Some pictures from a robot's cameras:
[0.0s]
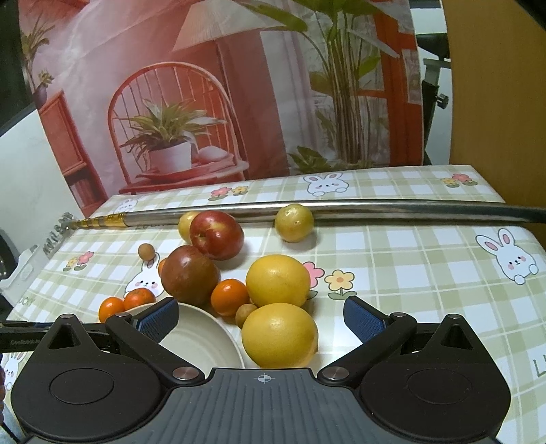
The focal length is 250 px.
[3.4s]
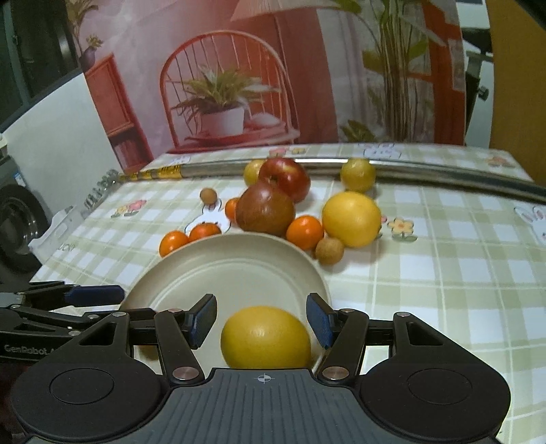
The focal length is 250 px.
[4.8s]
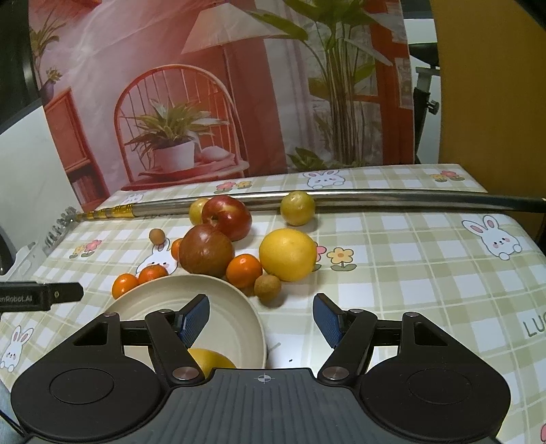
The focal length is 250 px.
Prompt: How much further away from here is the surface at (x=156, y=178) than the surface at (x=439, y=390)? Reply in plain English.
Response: The surface at (x=156, y=178) sits 76.9 cm further back.

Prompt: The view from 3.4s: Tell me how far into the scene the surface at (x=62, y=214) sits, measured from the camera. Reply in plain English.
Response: Roughly 111.6 cm from the viewpoint.

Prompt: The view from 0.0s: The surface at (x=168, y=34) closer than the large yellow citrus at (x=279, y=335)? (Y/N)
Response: N.

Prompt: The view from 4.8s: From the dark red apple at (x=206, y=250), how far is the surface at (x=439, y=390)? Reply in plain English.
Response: 25.8 cm or so.

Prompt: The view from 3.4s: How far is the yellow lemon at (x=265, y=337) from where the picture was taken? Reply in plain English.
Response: 11.6 cm.

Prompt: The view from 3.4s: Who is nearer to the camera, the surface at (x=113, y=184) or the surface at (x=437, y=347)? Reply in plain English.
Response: The surface at (x=437, y=347) sits closer.

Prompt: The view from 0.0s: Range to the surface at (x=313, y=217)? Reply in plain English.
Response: Estimated at 35.0 cm.

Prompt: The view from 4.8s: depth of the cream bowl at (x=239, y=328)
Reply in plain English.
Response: Somewhere near 23.8 cm.

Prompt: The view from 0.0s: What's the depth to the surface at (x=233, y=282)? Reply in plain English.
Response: It's roughly 25.4 cm from the lens.

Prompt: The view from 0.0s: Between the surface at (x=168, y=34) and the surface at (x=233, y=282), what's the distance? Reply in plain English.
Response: My estimate is 66.3 cm.

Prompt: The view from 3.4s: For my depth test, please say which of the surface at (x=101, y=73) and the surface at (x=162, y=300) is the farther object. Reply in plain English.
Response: It would be the surface at (x=101, y=73).

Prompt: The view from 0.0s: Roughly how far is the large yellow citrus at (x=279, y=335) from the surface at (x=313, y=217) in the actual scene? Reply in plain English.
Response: 20.5 cm or so.

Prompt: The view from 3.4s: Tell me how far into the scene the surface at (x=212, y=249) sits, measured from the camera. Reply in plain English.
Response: 28.7 cm or so.

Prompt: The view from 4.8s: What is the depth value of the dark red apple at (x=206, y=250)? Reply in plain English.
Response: Approximately 27.7 cm.

